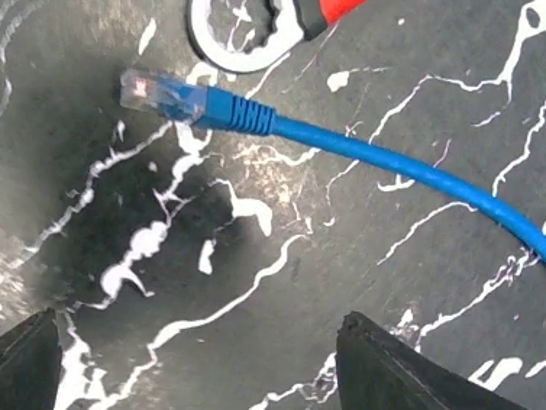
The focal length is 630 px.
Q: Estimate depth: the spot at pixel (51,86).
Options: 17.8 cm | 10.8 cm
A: 17.8 cm
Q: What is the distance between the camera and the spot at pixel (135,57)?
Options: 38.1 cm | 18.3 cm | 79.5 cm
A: 18.3 cm
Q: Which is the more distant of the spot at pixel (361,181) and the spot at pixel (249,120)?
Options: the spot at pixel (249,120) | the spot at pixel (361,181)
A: the spot at pixel (361,181)
